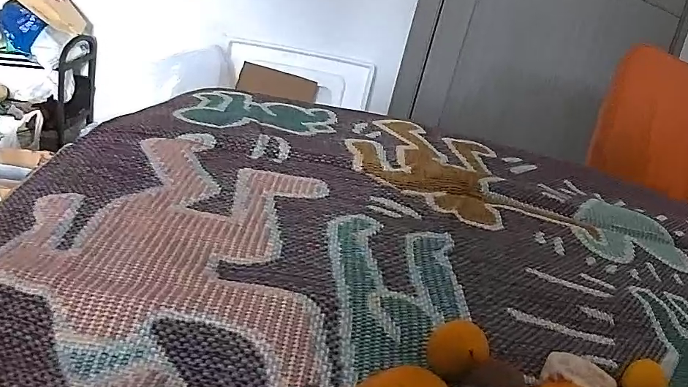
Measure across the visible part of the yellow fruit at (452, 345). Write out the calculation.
True span: about 2.2 cm
Edges: (438, 325), (470, 369)
Span in the image = sqrt((470 - 438)^2 + (369 - 325)^2) = 54 px
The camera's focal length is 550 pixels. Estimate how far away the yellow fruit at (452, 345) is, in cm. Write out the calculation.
Depth = focal length * true span / span in the image = 550 * 2.2 / 54 = 22.4 cm
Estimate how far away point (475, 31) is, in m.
1.553
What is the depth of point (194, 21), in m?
1.496
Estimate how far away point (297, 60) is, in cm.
156.9
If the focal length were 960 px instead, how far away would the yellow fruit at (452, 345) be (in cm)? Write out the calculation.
Depth = focal length * true span / span in the image = 960 * 2.2 / 54 = 39.1 cm
